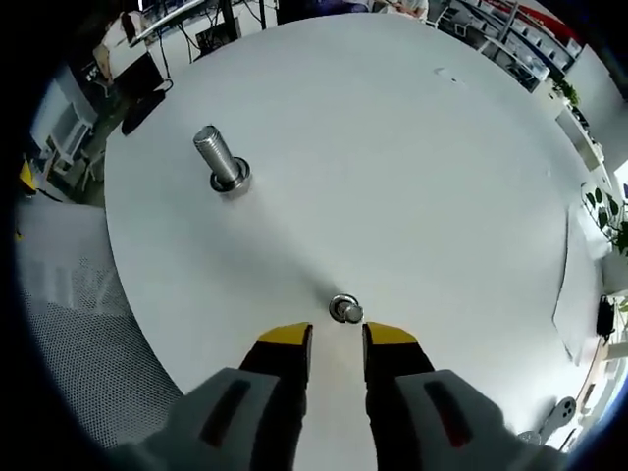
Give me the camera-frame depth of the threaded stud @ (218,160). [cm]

It's roughly 13 cm from the lens.

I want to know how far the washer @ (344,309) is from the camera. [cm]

Looks like 13 cm.

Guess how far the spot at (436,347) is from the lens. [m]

Somewhere near 0.13 m.

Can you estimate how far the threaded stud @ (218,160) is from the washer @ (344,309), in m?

roughly 0.14 m

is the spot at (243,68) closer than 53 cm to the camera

Yes.

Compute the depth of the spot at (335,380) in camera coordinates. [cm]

Depth: 12 cm.

